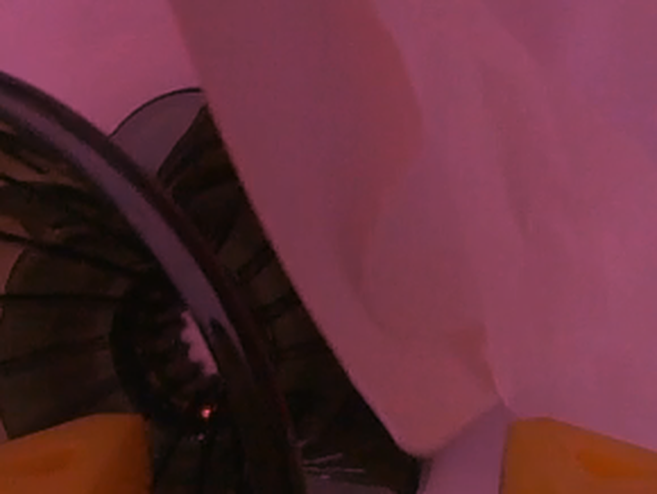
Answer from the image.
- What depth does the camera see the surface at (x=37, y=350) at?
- 163 mm.
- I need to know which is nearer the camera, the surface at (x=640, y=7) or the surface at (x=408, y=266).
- The surface at (x=640, y=7).
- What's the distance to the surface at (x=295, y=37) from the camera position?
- 166 mm.
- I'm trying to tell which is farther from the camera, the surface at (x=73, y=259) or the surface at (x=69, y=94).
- The surface at (x=69, y=94).
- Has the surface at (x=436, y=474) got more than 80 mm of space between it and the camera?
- Yes.
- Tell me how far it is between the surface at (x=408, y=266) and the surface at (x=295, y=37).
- 48 mm.
